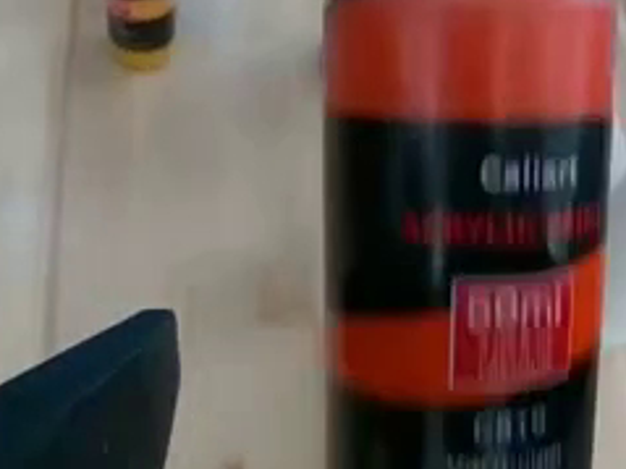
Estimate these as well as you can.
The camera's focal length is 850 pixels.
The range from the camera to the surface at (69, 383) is 8.4 centimeters.
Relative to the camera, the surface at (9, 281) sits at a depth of 36.5 centimeters.
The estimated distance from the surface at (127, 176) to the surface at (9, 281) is 7.1 centimeters.
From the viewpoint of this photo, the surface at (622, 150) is 45.5 centimeters away.
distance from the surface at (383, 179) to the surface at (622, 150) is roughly 40.4 centimeters
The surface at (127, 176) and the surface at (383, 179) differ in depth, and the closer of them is the surface at (383, 179).
